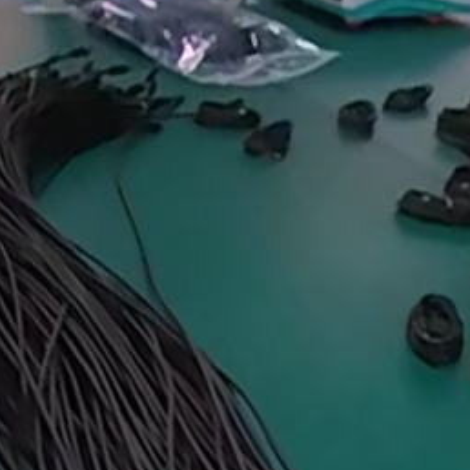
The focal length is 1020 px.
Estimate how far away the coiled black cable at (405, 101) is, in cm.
131.9
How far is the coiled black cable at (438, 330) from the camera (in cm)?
77.1
